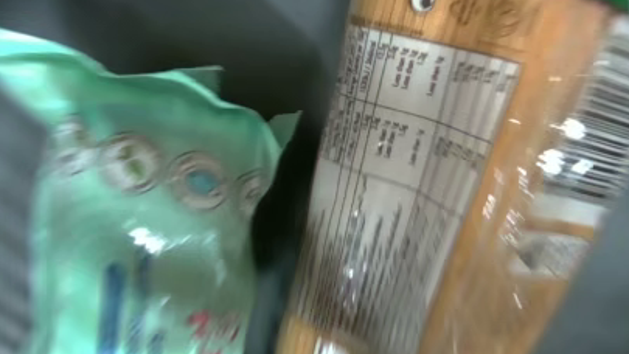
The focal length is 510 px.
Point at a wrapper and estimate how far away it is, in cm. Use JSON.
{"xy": [519, 62], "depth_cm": 10.1}
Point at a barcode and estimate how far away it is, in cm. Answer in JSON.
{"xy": [609, 131], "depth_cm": 10.8}
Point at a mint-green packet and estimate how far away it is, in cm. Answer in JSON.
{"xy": [156, 171], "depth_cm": 11.7}
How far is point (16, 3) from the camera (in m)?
0.142
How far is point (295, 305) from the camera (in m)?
0.150
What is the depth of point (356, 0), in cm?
11.9
